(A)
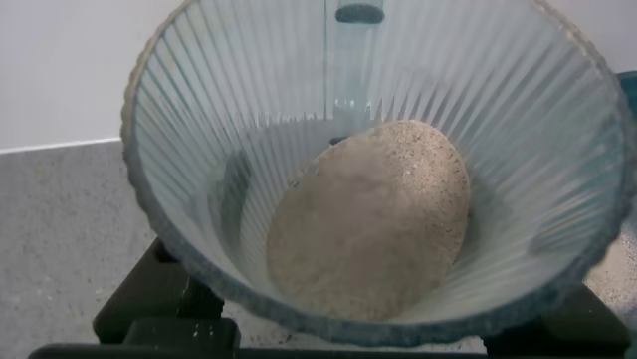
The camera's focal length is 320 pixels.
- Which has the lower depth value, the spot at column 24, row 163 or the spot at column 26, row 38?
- The spot at column 26, row 38.
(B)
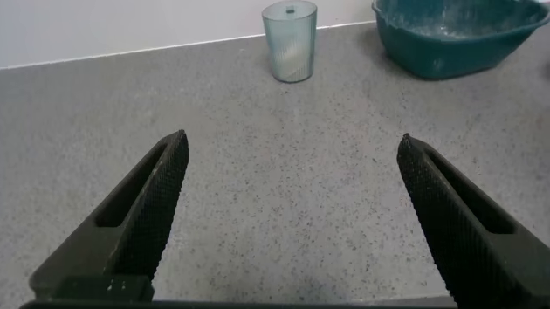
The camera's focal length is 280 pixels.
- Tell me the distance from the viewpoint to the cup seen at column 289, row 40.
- 16.6 inches.
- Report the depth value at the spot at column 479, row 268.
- 2.9 inches.
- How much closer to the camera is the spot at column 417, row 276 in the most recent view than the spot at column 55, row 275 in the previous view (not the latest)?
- 2.9 inches.
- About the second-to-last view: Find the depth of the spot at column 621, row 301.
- 9.7 inches.
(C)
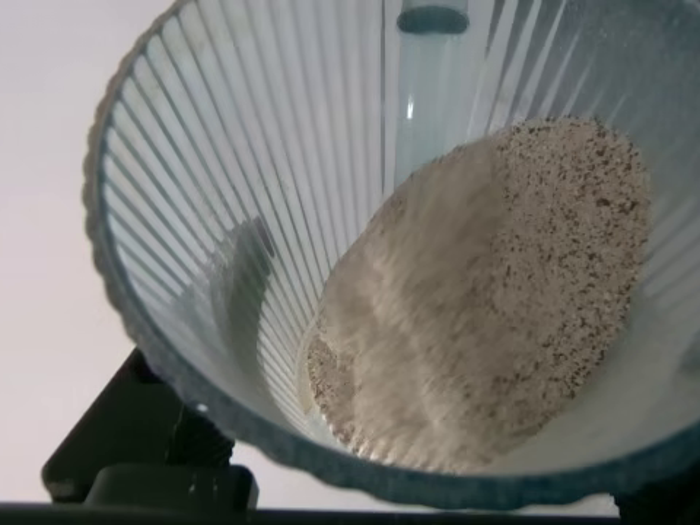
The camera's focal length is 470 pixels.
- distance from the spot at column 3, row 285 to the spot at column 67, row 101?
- 3.8 inches.
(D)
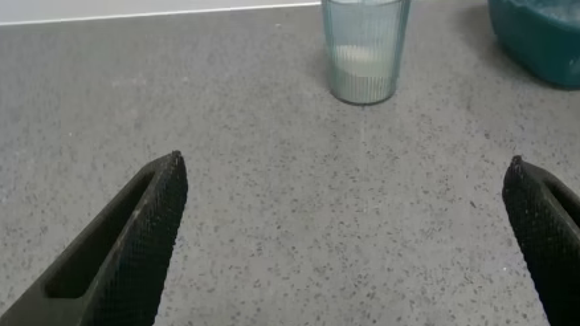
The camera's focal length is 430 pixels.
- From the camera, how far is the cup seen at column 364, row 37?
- 15.3 inches.
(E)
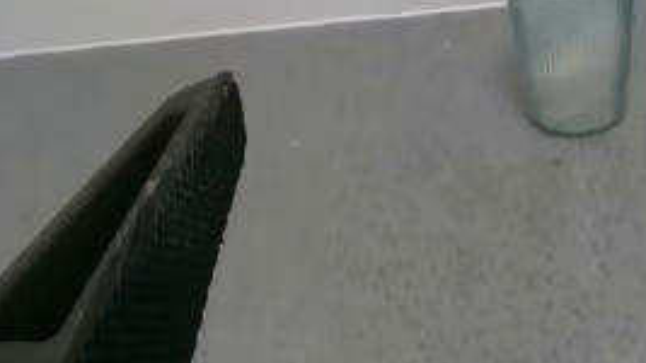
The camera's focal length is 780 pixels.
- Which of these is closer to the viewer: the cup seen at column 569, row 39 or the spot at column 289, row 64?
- The cup seen at column 569, row 39.
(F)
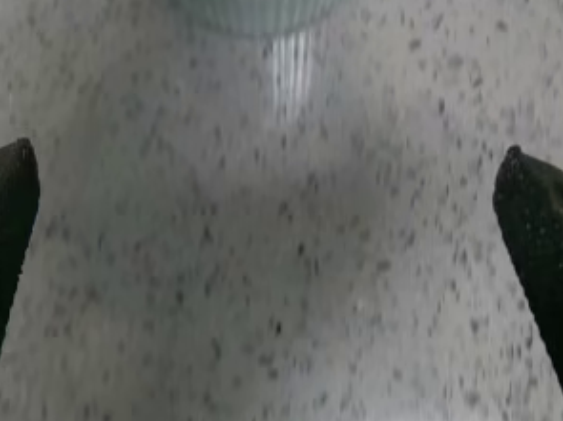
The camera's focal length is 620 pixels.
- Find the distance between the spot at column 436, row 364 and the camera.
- 7.6 inches.
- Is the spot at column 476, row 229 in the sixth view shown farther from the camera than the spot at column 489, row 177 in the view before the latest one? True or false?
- False.
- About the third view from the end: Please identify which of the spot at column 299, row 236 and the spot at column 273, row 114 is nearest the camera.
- The spot at column 299, row 236.
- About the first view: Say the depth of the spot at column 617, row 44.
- 12.3 inches.
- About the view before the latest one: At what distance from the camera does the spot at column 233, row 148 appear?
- 4.8 inches.
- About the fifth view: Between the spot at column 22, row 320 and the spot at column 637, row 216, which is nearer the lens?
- The spot at column 22, row 320.
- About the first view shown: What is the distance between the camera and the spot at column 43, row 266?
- 12.9 inches.
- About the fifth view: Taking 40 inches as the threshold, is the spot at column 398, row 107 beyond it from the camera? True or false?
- False.
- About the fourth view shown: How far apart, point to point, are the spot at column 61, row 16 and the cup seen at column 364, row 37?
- 20.4 inches.
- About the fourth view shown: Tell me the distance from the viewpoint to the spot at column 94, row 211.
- 14.5 inches.
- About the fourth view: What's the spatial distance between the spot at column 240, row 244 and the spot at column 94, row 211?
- 5.4 inches.
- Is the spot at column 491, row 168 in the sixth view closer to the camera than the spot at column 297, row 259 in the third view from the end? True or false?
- True.
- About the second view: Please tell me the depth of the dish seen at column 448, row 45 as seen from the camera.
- 14.7 inches.
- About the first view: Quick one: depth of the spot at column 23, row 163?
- 16.2 inches.
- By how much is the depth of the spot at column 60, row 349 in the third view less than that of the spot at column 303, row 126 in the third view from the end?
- 7.1 inches.
